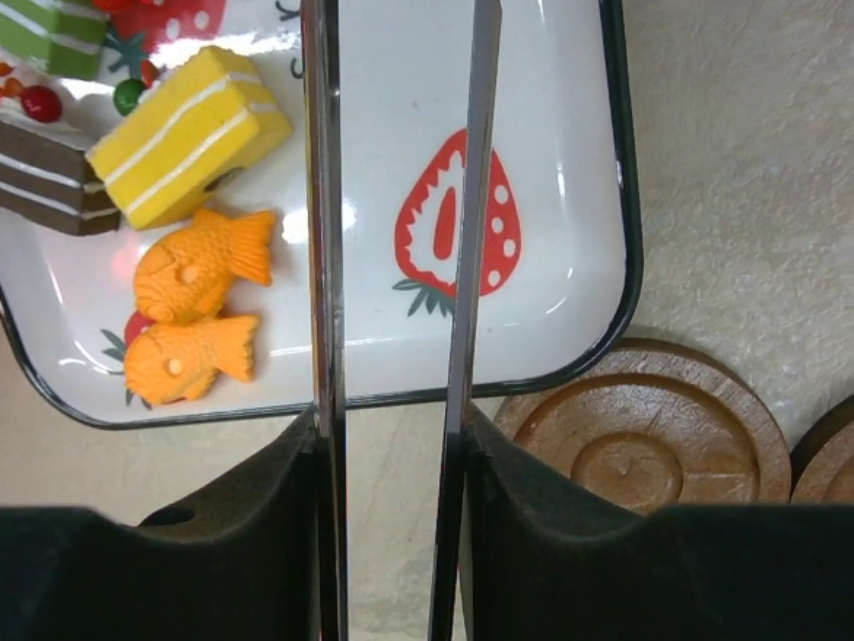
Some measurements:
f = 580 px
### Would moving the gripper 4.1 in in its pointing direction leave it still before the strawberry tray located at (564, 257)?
no

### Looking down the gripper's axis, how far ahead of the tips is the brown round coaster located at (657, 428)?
1.0 in

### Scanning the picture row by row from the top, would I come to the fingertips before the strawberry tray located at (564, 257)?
no

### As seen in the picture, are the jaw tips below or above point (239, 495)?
above

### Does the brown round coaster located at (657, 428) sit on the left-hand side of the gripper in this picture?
no

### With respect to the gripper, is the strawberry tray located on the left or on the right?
right

